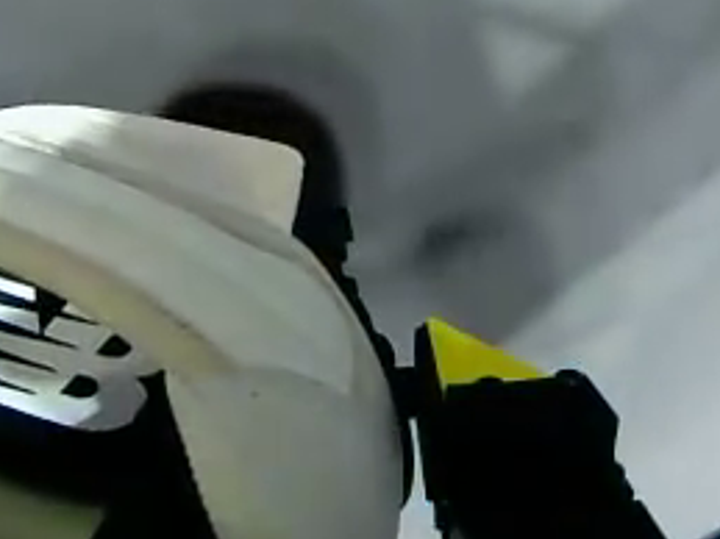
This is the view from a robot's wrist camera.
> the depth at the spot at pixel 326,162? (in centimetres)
I'd say 19.2 centimetres.
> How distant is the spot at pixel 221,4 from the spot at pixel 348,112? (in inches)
Close to 2.2 inches.
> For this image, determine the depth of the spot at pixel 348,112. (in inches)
Looks like 7.4 inches.
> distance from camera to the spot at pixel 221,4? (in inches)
Looks like 6.6 inches.
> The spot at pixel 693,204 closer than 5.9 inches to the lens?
no
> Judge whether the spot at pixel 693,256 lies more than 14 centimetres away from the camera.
yes
